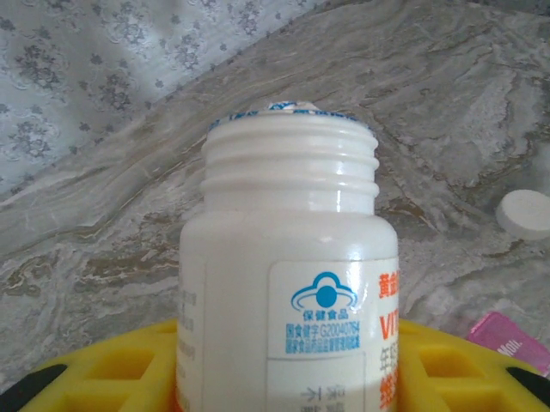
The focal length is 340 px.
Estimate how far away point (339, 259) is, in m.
0.05
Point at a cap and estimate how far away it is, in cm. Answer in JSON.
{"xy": [527, 213], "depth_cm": 26.5}
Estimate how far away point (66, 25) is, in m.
0.37
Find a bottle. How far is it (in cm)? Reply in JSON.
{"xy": [287, 215], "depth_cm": 5.3}
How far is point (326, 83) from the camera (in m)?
0.44
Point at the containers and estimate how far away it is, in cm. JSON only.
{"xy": [508, 342], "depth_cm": 20.9}
